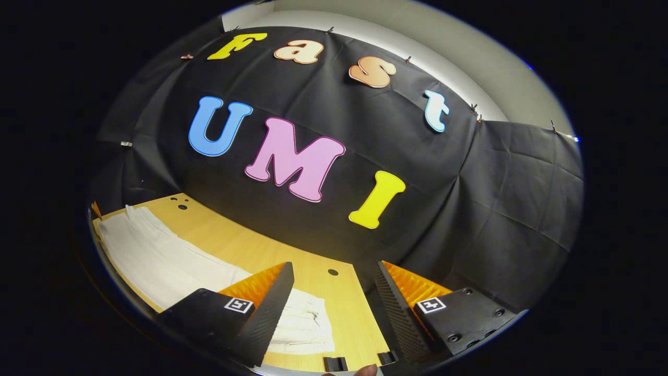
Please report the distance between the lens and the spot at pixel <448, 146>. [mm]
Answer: 715 millimeters.
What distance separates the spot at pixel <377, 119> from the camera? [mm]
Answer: 648 millimeters.
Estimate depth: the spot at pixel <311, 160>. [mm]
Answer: 674 millimeters.
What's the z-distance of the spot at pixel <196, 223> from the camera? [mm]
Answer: 566 millimeters.
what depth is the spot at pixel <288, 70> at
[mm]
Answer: 545 millimeters.
